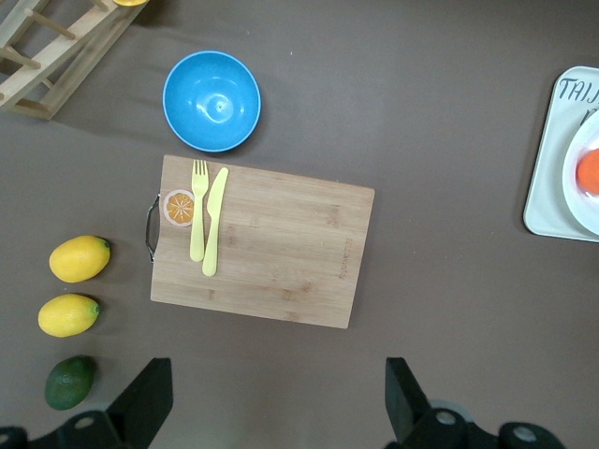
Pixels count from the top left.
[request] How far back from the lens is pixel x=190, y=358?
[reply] It's about 62.5 centimetres away.
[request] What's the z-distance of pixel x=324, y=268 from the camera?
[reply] Maybe 59.0 centimetres.
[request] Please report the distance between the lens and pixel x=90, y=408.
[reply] 63.6 centimetres, roughly.
